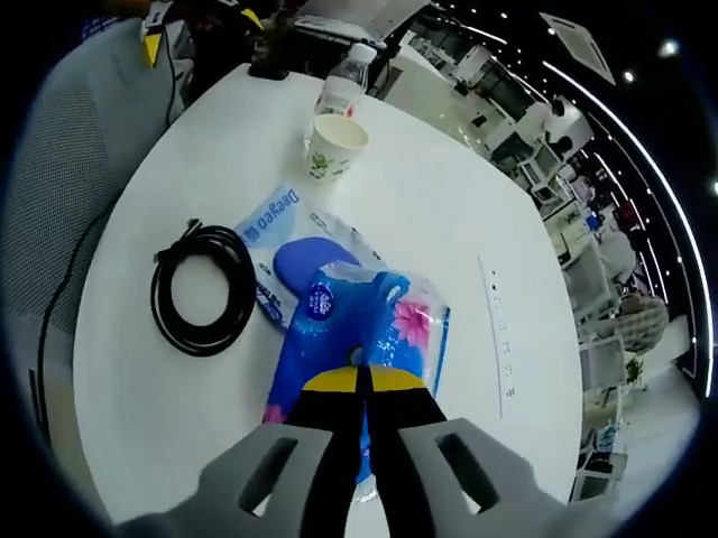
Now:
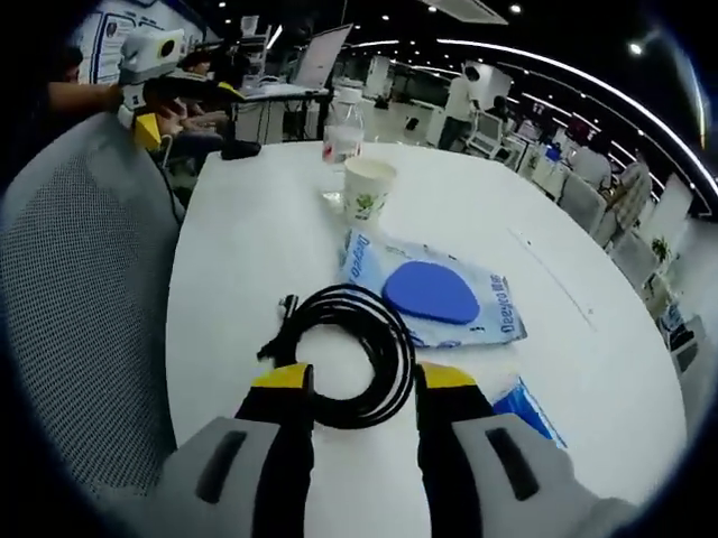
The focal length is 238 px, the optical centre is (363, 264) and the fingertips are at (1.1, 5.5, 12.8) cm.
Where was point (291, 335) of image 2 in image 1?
[178, 253]
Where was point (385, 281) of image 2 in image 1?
[283, 244]
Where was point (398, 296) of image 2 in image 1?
[288, 264]
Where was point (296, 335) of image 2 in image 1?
[182, 256]
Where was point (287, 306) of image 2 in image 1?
[190, 227]
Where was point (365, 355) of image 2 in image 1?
[226, 300]
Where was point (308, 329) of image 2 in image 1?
[193, 255]
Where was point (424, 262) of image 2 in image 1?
[339, 246]
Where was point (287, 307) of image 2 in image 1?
[189, 228]
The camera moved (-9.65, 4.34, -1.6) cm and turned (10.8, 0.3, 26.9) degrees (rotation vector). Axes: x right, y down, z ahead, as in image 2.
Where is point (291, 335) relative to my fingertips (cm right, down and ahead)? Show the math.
Same point in image 1: (178, 253)
Lens distortion: too large to triangulate
Depth ≈ 18.2 cm
Right of the camera ≈ -5.9 cm
Down from the camera ≈ 5.8 cm
Offset = (right, down, depth) - fingertips = (-5.9, 5.8, 18.2) - (1.1, 5.5, 12.8) = (-7.0, 0.3, 5.4) cm
Between the fingers? no
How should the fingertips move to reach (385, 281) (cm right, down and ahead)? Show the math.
Same point in image 1: (283, 244)
Lens distortion: small
With the camera's turn undone = (283, 244) rotated by (-10.8, -0.3, -26.9) degrees = (290, 327)
Parallax in x = 290 - 385 = -95 px
Pixels from centre = 290 - 363 = -73 px
Depth = (focal length × move right - pixels from centre × move ahead) / parallax = (238 × (-9.65) - (-73) × (-1.6)) / (-95) = (-2296.7 - 116.8) / (-95) = -2413.5 / (-95) = 25.4 cm
Right of the camera = (x - centre x) × depth / focal length = (385 - 363) × 25.4 / 238 = 2.3 cm
Down from the camera = (y - centre y) × depth / focal length = (281 - 264) × 25.4 / 238 = 1.8 cm
Offset = (right, down, depth) - fingertips = (2.3, 1.8, 25.4) - (1.1, 5.5, 12.8) = (1.2, -3.7, 12.6) cm
Between the fingers? no
